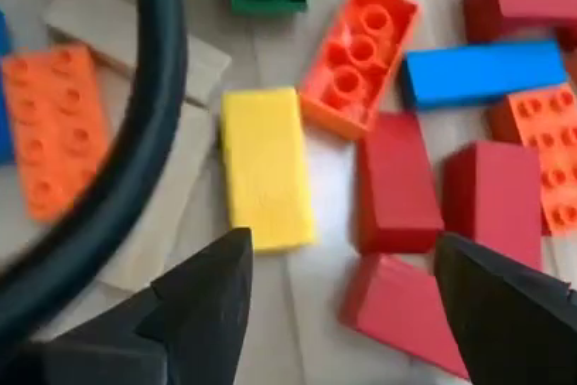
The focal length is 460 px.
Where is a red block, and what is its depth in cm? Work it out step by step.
Position in the image: (402, 224)
Opposite edges: (358, 183), (432, 183)
Apparent span = 432 - 358 = 74 px
True span: about 3.0 cm
Depth = focal length * true span / apparent span = 460 * 3.0 / 74 = 18.6 cm
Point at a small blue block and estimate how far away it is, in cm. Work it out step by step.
Position in the image: (467, 75)
Opposite edges: (481, 46), (486, 102)
Apparent span = sqrt((486 - 481)^2 + (102 - 46)^2) = 56 px
True span: about 2.6 cm
Depth = focal length * true span / apparent span = 460 * 2.6 / 56 = 21.4 cm
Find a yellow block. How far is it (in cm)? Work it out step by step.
Position in the image: (269, 201)
Opposite edges: (257, 90), (275, 249)
Apparent span = sqrt((275 - 257)^2 + (249 - 90)^2) = 160 px
True span: about 6.0 cm
Depth = focal length * true span / apparent span = 460 * 6.0 / 160 = 17.2 cm
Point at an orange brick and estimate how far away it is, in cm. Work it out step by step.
Position in the image: (60, 123)
Opposite edges: (14, 140), (106, 124)
Apparent span = sqrt((106 - 14)^2 + (140 - 124)^2) = 93 px
True span: about 3.3 cm
Depth = focal length * true span / apparent span = 460 * 3.3 / 93 = 16.3 cm
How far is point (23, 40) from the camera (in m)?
0.194
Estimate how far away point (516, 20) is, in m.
0.200
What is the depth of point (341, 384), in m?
0.186
